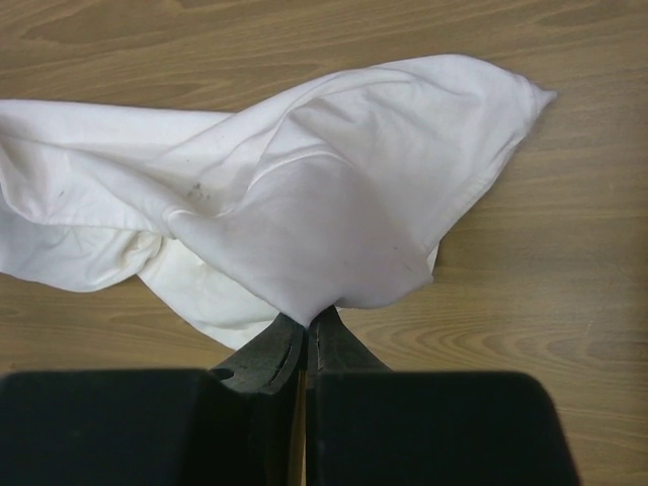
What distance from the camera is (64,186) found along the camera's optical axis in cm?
36.6

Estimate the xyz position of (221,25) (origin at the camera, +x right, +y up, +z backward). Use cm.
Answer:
(-8.3, 17.5, -31.5)

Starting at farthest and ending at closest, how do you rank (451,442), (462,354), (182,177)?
1. (182,177)
2. (462,354)
3. (451,442)

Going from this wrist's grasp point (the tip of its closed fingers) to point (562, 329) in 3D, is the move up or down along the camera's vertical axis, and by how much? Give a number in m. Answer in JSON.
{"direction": "down", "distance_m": 0.037}

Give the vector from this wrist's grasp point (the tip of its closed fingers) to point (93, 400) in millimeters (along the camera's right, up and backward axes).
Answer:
(-14, 7, 117)

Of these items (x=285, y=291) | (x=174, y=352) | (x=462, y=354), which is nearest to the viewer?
(x=285, y=291)

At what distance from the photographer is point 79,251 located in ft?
1.286

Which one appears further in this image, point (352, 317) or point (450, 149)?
point (352, 317)

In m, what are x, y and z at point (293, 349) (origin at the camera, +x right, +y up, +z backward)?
(-0.007, -0.023, -0.088)

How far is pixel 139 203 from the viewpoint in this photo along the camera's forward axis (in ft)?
1.069

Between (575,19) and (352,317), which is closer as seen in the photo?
(575,19)

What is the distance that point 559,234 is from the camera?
25.7cm

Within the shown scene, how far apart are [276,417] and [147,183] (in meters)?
0.320

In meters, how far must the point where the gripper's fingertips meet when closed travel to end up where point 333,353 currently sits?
0.064

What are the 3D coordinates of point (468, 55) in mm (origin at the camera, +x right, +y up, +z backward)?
(93, 124, -258)

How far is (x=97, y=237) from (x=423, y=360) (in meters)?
0.314

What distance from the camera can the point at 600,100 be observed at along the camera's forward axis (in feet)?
0.779

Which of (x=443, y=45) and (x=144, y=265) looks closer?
(x=443, y=45)

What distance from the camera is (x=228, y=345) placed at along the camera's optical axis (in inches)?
14.05

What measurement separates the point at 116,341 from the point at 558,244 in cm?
41.7

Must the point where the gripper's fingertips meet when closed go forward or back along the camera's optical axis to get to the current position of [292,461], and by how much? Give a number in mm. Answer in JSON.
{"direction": "back", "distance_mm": 80}

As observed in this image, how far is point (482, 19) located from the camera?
9.92 inches

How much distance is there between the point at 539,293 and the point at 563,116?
0.114m

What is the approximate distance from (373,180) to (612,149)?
0.145m

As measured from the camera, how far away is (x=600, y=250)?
251mm

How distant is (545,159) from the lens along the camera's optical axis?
253 millimetres

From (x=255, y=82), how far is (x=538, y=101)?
0.202m
